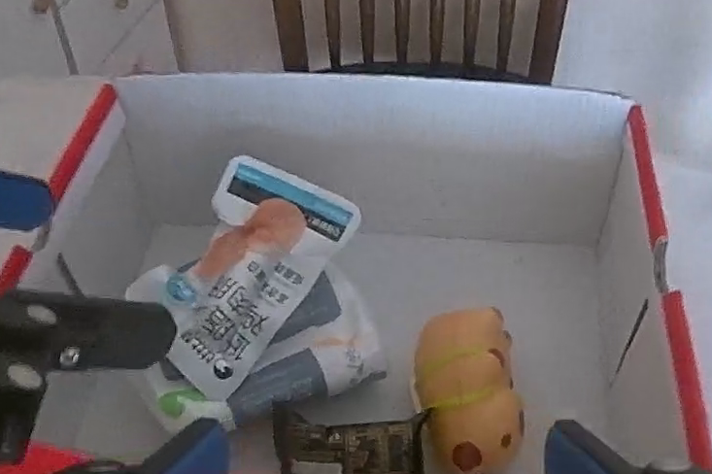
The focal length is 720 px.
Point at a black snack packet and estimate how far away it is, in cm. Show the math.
Pixel: (355, 457)
Opposite edges: (275, 445), (421, 453)
Apparent span = √((421 - 275)² + (453 - 445)²) = 146 px
Actual span ≈ 6.4 cm
Distance = focal length × actual span / apparent span = 720 × 6.4 / 146 = 31.6 cm
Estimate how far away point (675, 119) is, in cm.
118.6
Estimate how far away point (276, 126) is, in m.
0.375
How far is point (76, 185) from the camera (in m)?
0.327
